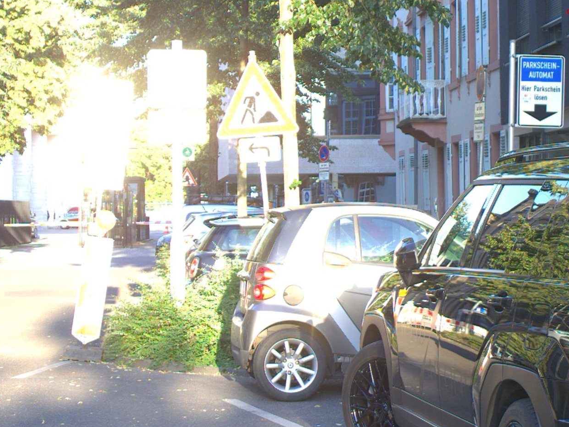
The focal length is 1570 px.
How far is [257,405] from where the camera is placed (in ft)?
39.5

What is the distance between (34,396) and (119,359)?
10.5ft

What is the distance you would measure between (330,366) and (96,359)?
14.9 ft

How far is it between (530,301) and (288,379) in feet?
20.2

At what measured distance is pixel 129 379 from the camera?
46.0 feet

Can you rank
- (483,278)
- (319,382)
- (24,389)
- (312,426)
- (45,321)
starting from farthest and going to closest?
1. (45,321)
2. (24,389)
3. (319,382)
4. (312,426)
5. (483,278)

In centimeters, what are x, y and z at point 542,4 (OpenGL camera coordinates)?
(479, 384, -2905)

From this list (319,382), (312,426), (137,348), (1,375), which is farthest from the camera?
(137,348)

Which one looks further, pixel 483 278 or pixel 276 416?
pixel 276 416

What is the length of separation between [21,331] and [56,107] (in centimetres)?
5303

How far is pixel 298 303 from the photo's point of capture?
12.2 meters

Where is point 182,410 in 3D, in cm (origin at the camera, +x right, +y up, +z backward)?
(-76, -147, -1175)

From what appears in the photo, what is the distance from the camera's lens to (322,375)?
12.1m

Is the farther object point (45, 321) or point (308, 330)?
point (45, 321)

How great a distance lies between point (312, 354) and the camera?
39.8 ft

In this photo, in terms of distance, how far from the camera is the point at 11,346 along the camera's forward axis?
17812 millimetres

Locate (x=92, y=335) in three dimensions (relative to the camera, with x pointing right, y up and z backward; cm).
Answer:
(-241, -153, -1970)

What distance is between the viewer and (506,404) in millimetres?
6304

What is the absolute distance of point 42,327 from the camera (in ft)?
68.6

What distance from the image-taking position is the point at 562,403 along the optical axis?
222 inches

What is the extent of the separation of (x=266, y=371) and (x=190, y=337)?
2785mm

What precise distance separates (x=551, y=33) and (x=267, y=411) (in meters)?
17.3

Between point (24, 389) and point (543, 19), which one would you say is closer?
point (24, 389)
